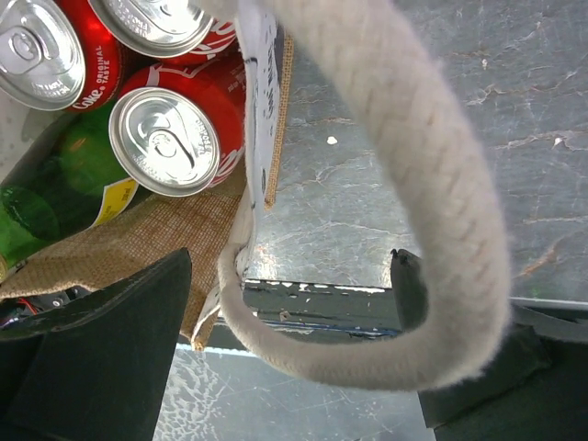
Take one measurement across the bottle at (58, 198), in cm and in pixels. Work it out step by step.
Physical span ≈ 4.8 cm
Edge pixels: (30, 148), (78, 232)
Span in the image = sqrt((78 - 30)^2 + (232 - 148)^2) = 97 px
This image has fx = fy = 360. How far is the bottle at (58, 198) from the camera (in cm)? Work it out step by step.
Distance from the camera = focal length * physical span / span in the image = 360 * 4.8 / 97 = 17.8 cm
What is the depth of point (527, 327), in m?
0.069
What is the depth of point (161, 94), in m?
0.153
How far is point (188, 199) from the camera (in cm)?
25.8
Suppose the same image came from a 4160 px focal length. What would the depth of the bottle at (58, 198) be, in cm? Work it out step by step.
Distance from the camera = focal length * physical span / span in the image = 4160 * 4.8 / 97 = 205.9 cm
